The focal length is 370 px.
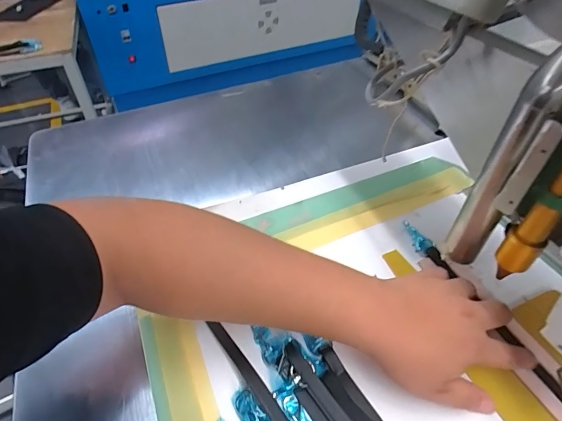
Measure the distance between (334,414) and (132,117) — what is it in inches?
22.03

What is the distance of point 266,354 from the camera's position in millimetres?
367

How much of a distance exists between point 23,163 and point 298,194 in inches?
30.10

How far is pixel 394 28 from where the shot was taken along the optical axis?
39.1 centimetres

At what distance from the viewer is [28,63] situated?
1.069 m

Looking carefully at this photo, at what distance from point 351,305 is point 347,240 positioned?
0.169m

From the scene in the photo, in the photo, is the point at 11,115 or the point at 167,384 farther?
the point at 11,115

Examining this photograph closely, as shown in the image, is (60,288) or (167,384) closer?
(60,288)

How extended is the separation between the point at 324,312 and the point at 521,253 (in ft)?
0.569

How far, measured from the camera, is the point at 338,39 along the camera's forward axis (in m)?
1.871

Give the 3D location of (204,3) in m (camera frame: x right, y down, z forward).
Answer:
(-0.321, -0.878, 1.483)

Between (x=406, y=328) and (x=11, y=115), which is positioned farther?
(x=11, y=115)

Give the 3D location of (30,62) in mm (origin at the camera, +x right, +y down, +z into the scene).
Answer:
(-771, -457, 1056)

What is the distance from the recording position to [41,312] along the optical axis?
0.261 meters

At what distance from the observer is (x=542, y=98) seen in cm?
26.2

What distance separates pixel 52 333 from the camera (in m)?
0.266

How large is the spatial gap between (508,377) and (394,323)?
130 mm

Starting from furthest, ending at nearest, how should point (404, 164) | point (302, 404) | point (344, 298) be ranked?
point (404, 164)
point (302, 404)
point (344, 298)

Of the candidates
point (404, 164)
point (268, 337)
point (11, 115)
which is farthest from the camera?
point (11, 115)

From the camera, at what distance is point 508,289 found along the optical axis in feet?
1.401

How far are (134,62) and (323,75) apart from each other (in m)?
1.212

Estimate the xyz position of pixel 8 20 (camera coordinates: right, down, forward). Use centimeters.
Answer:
(-103.7, -72.4, 128.4)

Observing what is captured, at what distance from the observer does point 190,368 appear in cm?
36.2
